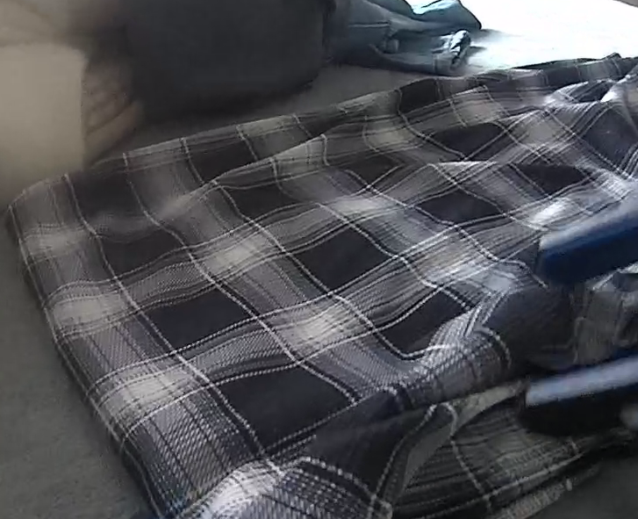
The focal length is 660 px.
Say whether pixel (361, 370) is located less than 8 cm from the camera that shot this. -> no
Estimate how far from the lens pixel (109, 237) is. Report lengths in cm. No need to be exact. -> 25 cm
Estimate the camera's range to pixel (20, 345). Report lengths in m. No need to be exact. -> 0.22 m
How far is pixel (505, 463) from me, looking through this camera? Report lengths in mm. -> 154 mm
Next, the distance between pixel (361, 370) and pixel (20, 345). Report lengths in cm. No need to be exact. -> 12 cm
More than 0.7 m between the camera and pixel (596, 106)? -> no
